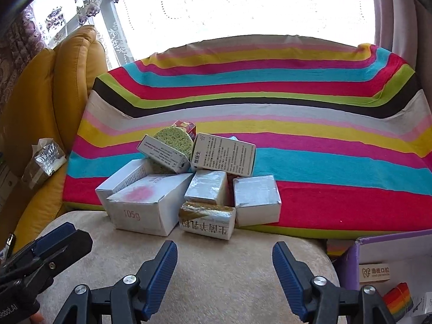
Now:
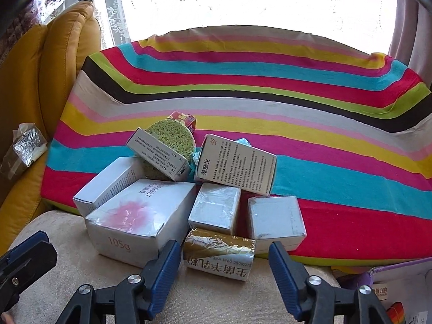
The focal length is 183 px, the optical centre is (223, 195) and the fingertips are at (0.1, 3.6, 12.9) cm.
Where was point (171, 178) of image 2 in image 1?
[174, 170]
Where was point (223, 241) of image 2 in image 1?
[209, 207]
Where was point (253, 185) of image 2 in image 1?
[236, 169]
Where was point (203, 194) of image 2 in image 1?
[196, 177]
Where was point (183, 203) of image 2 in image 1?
[181, 185]
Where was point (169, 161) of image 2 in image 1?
[172, 157]
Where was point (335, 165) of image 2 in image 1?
[320, 152]
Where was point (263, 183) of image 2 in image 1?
[244, 167]
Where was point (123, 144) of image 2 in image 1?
[135, 152]
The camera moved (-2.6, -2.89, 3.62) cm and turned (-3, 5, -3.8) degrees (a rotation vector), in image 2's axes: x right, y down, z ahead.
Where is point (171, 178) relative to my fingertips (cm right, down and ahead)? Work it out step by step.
In image 1: (174, 170)
Lens distortion: small
Without the rotation = (174, 170) rotated by (3, -5, 3.8) degrees = (158, 155)
Disparity in y = 155 - 178 = -23 px
Pixels from centre = 155 - 195 = -40 px
Depth = (focal length * move down - pixels from centre * move ahead) / disparity = (183 * (-2.89) - (-40) * 3.62) / (-23) = (-528.87 - (-144.8)) / (-23) = -384.07 / (-23) = 16.7 cm
Right of the camera: about -4.9 cm
Down from the camera: about -1.7 cm
Offset = (right, down, depth) - fingertips = (-4.9, -1.7, 16.7) - (0.1, 3.6, 12.9) = (-5.0, -5.3, 3.8) cm
Between the fingers? no
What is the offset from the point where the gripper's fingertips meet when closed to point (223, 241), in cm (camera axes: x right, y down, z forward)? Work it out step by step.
In image 1: (209, 207)
Lens distortion: small
Without the rotation = (209, 207) rotated by (3, -5, 3.8) degrees = (192, 196)
Disparity in y = 196 - 241 = -45 px
Pixels from centre = 196 - 195 = 1 px
Depth = (focal length * move down - pixels from centre * move ahead) / disparity = (183 * (-2.89) - 1 * 3.62) / (-45) = (-528.87 - 3.62) / (-45) = -532.49 / (-45) = 11.8 cm
Right of the camera = (x - centre x) * depth / focal length = (223 - 223) * 11.8 / 183 = 0.0 cm
Down from the camera = (y - centre y) * depth / focal length = (241 - 195) * 11.8 / 183 = 3.0 cm
Offset = (right, down, depth) - fingertips = (0.0, 3.0, 11.8) - (0.1, 3.6, 12.9) = (-0.1, -0.6, -1.1) cm
Between the fingers? yes
